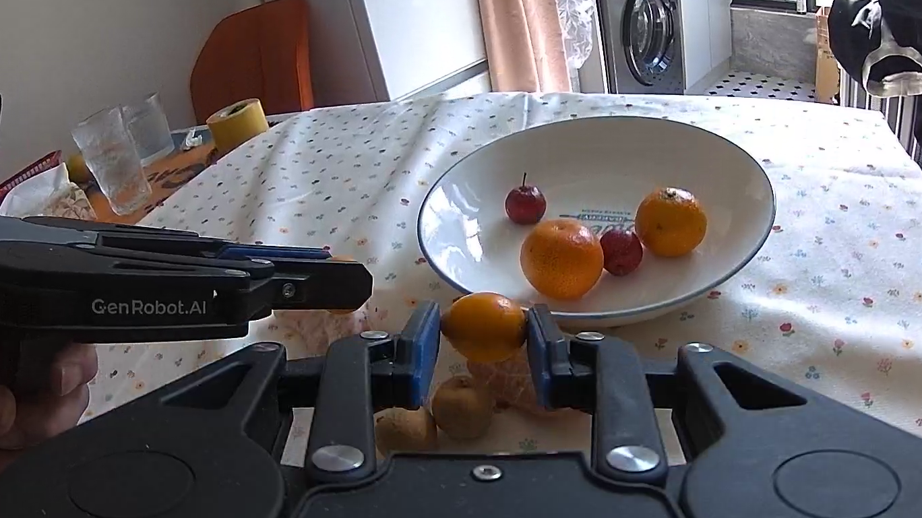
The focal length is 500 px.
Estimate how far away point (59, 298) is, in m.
0.09
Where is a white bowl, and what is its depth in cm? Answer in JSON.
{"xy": [593, 169], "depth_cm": 35.7}
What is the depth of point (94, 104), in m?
1.05
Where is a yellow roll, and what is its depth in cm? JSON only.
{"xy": [241, 120], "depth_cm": 59.9}
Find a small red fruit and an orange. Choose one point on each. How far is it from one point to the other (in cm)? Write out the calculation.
Small red fruit: pixel (623, 251), depth ~ 25.9 cm
Orange: pixel (559, 251), depth ~ 24.7 cm
Offset in the image plane ~ 3.6 cm
Depth offset = 25.9 - 24.7 = 1.2 cm
Distance = sqrt(offset in the image plane**2 + depth offset**2) = sqrt(3.6**2 + 1.2**2) = 3.8 cm
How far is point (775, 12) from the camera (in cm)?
225.4
